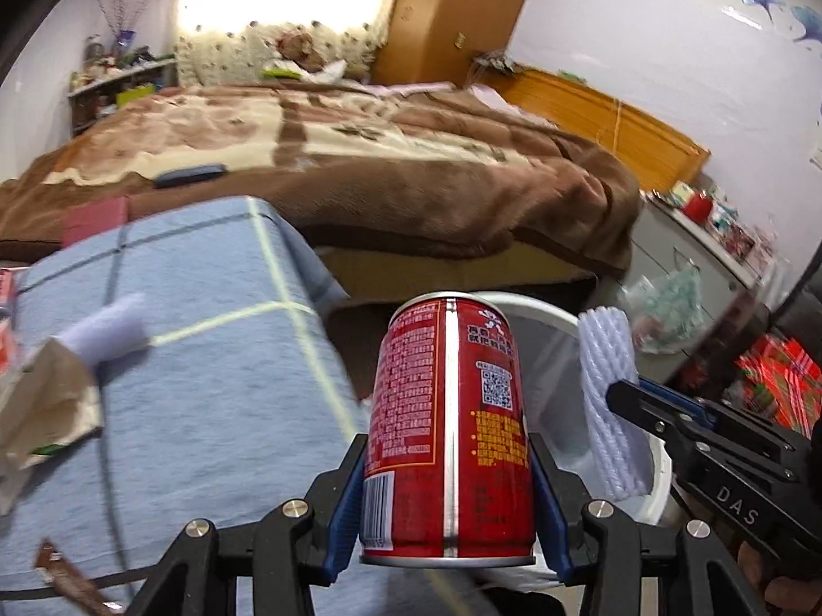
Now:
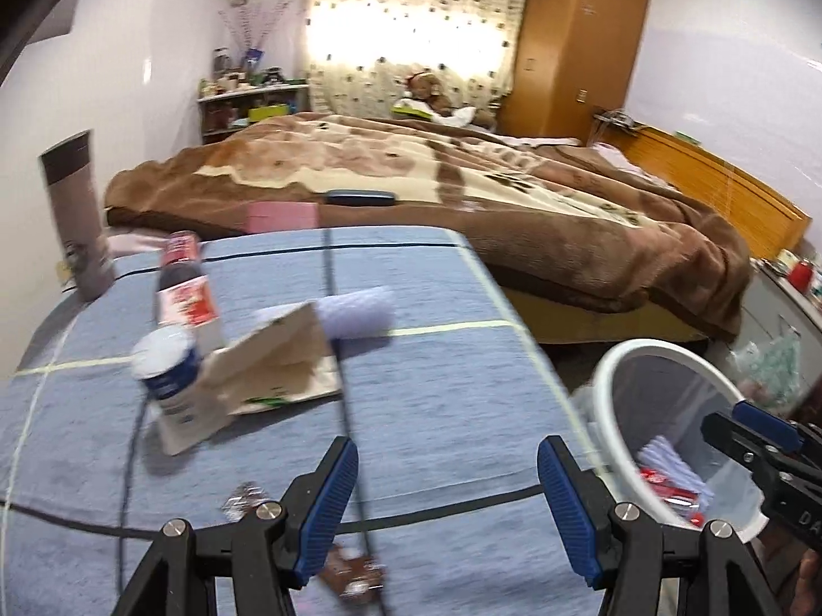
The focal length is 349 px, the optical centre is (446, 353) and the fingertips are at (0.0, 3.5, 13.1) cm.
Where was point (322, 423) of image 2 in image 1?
[88, 465]
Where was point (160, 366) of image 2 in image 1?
out of view
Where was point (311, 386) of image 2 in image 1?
[75, 425]
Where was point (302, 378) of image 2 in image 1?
[69, 418]
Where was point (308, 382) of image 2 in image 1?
[73, 422]
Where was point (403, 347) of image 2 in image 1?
[163, 358]
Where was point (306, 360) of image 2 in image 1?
[67, 398]
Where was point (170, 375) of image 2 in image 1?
out of view
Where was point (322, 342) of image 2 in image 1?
[80, 374]
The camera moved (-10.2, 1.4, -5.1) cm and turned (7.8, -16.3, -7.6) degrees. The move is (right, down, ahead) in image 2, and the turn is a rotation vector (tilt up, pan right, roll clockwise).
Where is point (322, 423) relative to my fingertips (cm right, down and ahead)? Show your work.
Same point in image 1: (88, 465)
Lens distortion: too large to triangulate
Depth ≈ 21.1 cm
Right of the camera ≈ -8.0 cm
Down from the camera ≈ 4.5 cm
Offset = (right, down, depth) - fingertips = (-8.0, 4.5, 21.1) - (0.0, 3.5, 13.1) = (-8.0, 1.0, 8.0) cm
Between the fingers? no
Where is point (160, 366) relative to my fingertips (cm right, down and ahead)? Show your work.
Same point in image 1: out of view, so can't triangulate
Depth ≈ 14.8 cm
Right of the camera ≈ -16.1 cm
Down from the camera ≈ 0.7 cm
Offset = (right, down, depth) - fingertips = (-16.1, 0.7, 14.8) - (0.0, 3.5, 13.1) = (-16.1, -2.8, 1.7) cm
Between the fingers? no
